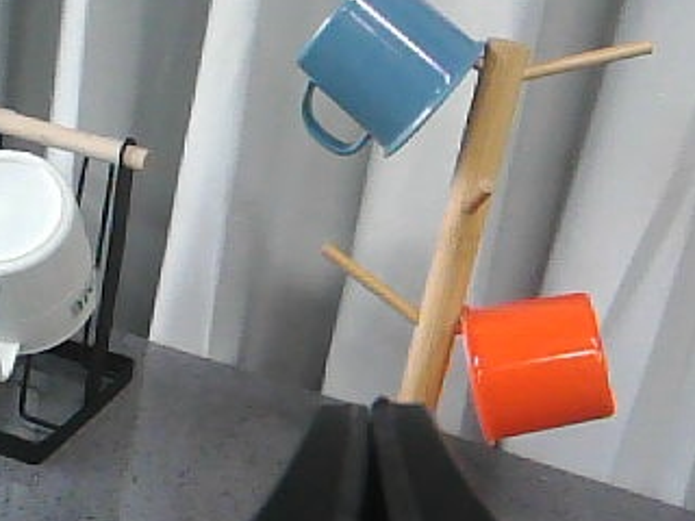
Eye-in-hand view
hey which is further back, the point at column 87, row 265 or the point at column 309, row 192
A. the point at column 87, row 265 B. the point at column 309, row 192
B
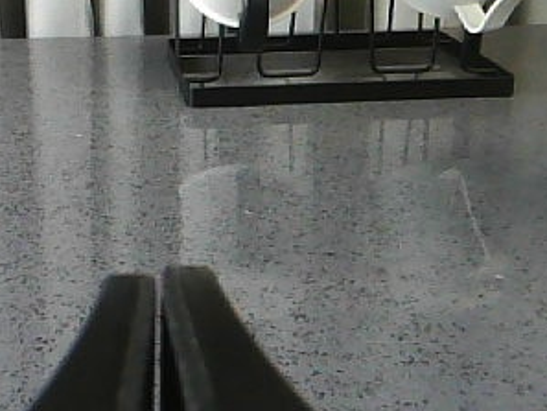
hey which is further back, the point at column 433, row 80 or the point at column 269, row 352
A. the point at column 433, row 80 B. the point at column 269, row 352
A
